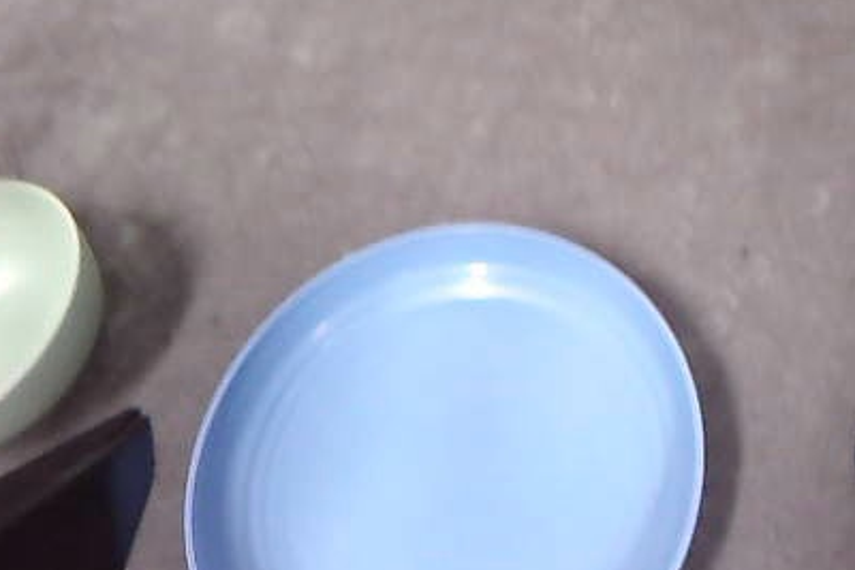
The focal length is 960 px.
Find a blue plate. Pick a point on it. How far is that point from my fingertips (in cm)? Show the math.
Where the fingertips would meet: pixel (512, 437), depth ≈ 12.3 cm
Blue plate: pixel (447, 475), depth ≈ 38.2 cm
Ahead = object depth - fingertip depth = 38.2 - 12.3 = 25.9 cm
Right of the fingertips ≈ -2.3 cm
Down from the fingertips ≈ 7.7 cm
Distance = √(ahead² + right² + down²) = √(25.9² + (-2.3)² + 7.7²) = 27.1 cm
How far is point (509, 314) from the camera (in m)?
0.417
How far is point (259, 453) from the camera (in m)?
0.399
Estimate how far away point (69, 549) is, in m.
0.103
